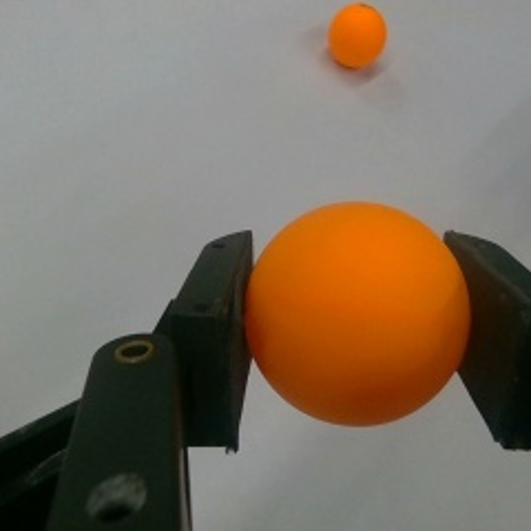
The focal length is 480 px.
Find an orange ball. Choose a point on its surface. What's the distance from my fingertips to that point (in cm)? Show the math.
Where the fingertips would meet: at (342, 293), depth ≈ 11.2 cm
Orange ball: at (359, 27), depth ≈ 31.4 cm
Forward = object depth - fingertip depth = 31.4 - 11.2 = 20.2 cm
Right of the fingertips ≈ 3.1 cm
Down from the fingertips ≈ -16.2 cm
Straight-line distance = √(forward² + right² + down²) = √(20.2² + 3.1² + (-16.2)²) = 26.1 cm
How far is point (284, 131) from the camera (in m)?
0.305
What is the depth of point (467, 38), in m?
0.382
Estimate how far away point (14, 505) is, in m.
0.062
